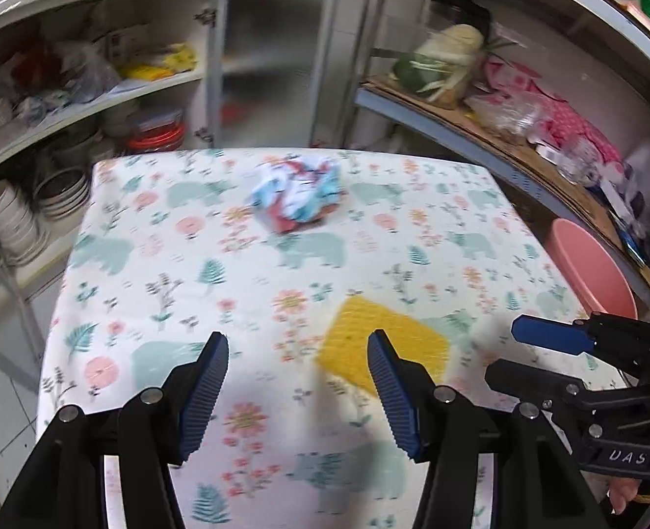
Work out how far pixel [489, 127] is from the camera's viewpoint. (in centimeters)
47.2
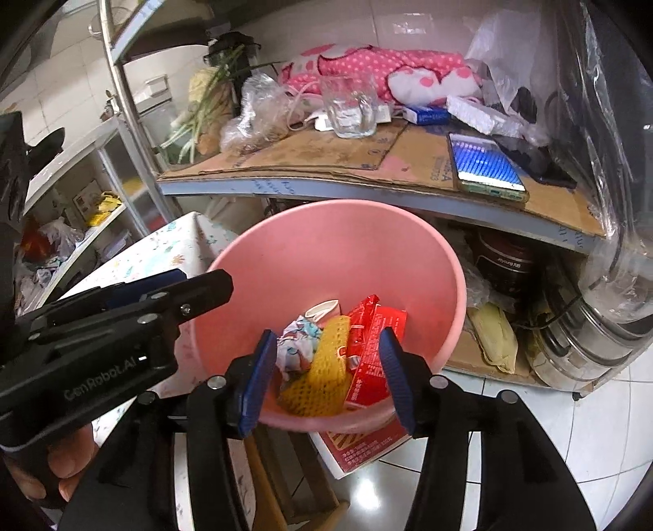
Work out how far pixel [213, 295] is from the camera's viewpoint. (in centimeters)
11.7
